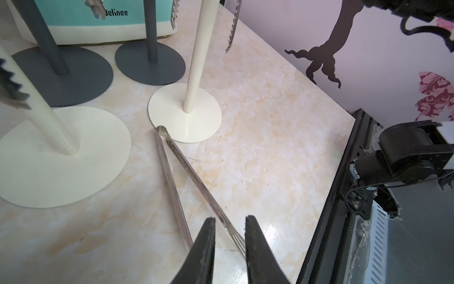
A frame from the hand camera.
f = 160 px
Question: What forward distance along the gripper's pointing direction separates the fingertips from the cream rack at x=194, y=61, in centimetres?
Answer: I'd say 19.0 centimetres.

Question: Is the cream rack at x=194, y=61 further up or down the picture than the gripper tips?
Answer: In the picture, the cream rack at x=194, y=61 appears further up.

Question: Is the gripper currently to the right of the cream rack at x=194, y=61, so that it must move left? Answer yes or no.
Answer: Yes.

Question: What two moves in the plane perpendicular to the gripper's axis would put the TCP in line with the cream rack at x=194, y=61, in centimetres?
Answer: Shift 5.0 centimetres left and 7.4 centimetres up.

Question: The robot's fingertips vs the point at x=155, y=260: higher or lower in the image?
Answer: In the image, the robot's fingertips appear higher than the point at x=155, y=260.

